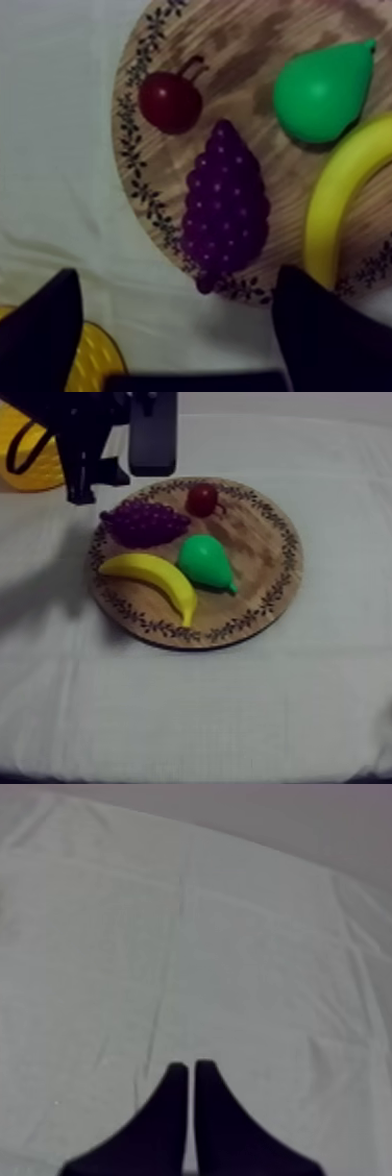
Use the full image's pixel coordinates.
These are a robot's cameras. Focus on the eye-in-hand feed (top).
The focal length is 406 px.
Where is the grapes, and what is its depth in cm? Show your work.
Pixel: (226, 203)
Opposite edges: (184, 204), (269, 209)
Size in pixels = sqrt((269 - 184)^2 + (209 - 204)^2) = 85 px
Real size ≈ 6.9 cm
Distance from the camera = focal length * real size / size in pixels = 406 * 6.9 / 85 = 33.0 cm
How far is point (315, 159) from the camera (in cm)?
31.0
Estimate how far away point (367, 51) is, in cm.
25.5
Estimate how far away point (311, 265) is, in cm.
28.7
